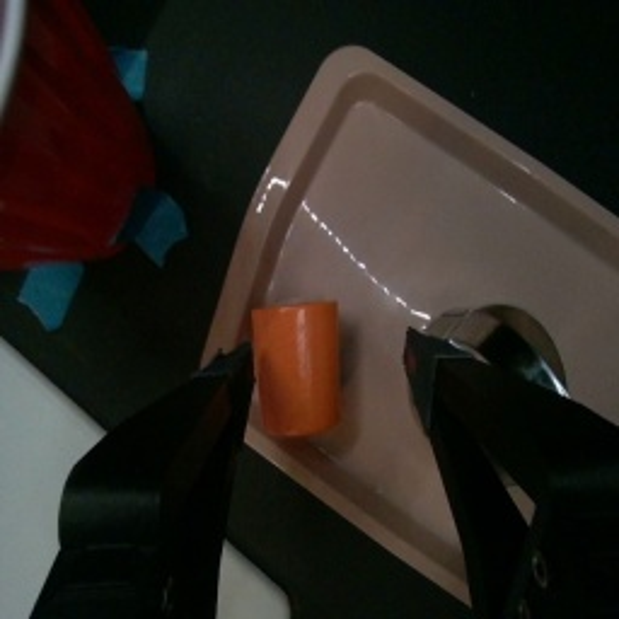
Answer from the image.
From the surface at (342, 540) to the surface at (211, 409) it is 9.9 centimeters.
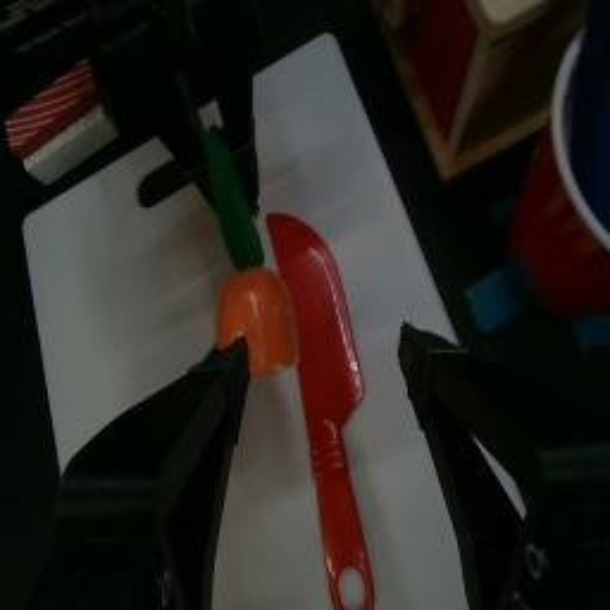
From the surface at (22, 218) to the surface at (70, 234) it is 4.9 centimeters.
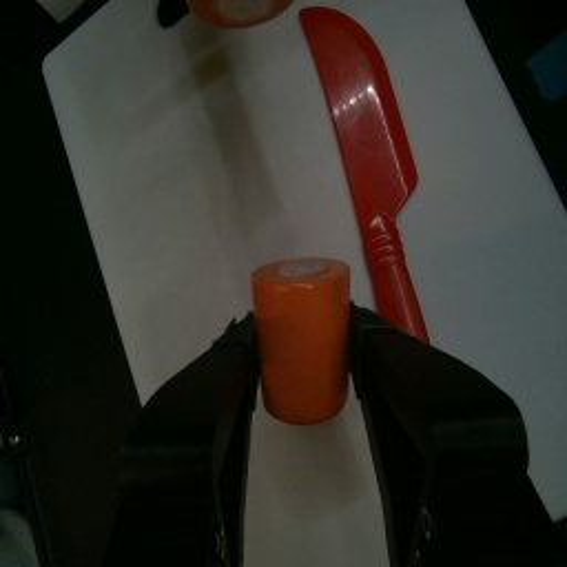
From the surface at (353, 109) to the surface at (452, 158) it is 6.3 centimeters.
